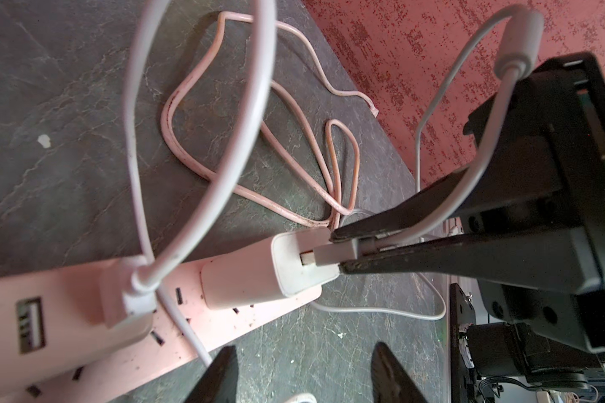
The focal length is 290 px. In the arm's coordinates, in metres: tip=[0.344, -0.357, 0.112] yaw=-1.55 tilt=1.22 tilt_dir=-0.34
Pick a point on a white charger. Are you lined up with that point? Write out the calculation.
White charger: at (253, 279)
Where the gripper would land, going straight down: (177, 376)
Gap right in the picture ≈ -0.005 m, ignoring height (the point only appears right of the landing spot because of the viewpoint)
Gap up in the picture ≈ 0.031 m
Picture right, in the arm's axes = (cos(yaw), sin(yaw)) = (cos(-1.55), sin(-1.55)) = (0.021, -1.000)
Picture up, in the arm's axes = (-sin(yaw), cos(yaw)) = (1.000, 0.021)
Move = gap right · picture right + gap up · picture up = -0.005 · (0.021, -1.000) + 0.031 · (1.000, 0.021) = (0.031, 0.006) m
Goal = tip + move = (0.344, -0.357) + (0.031, 0.006) = (0.375, -0.351) m
Length of the move = √(0.031² + 0.006²) = 0.032 m
Lined up (within 0.02 m)? 0.032 ≥ 0.02, so no
